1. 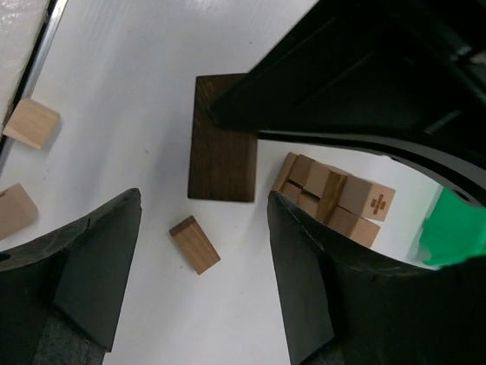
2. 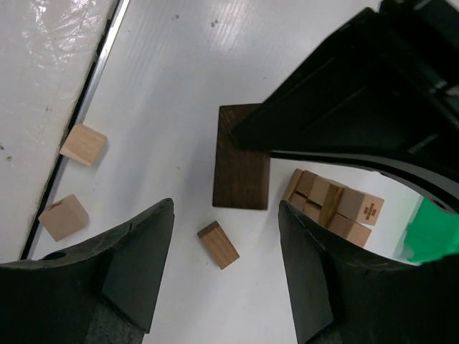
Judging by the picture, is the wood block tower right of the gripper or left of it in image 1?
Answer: Right.
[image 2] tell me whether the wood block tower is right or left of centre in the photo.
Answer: Right.
